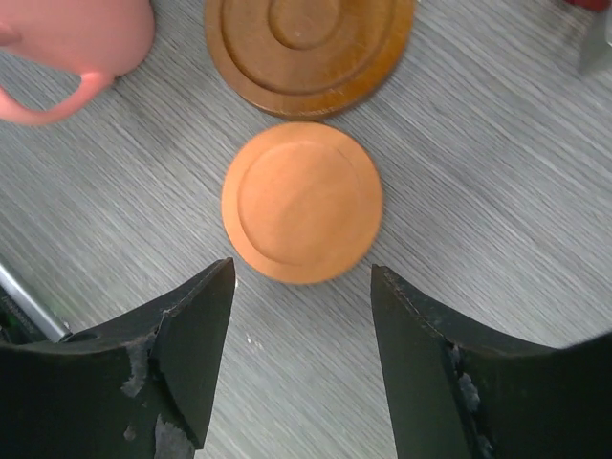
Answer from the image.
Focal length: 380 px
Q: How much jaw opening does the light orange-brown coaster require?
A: 0.087 meters
